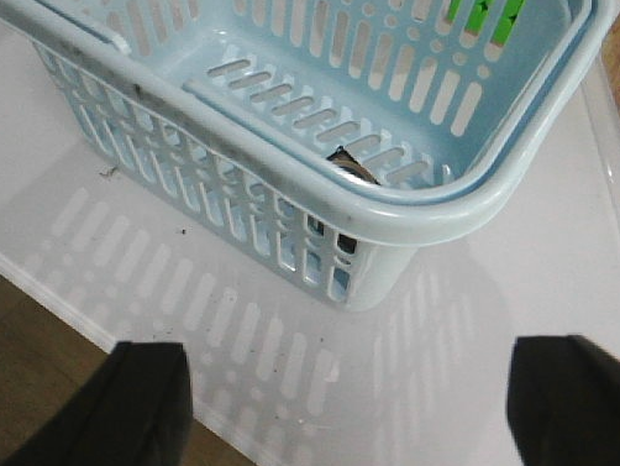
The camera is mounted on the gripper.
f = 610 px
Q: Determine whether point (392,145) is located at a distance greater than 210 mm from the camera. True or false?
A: True.
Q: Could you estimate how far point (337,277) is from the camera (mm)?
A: 377
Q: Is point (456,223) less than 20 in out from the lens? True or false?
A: True.
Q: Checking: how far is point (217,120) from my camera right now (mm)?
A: 256
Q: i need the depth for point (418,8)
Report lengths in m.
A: 0.411
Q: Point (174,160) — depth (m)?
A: 0.365
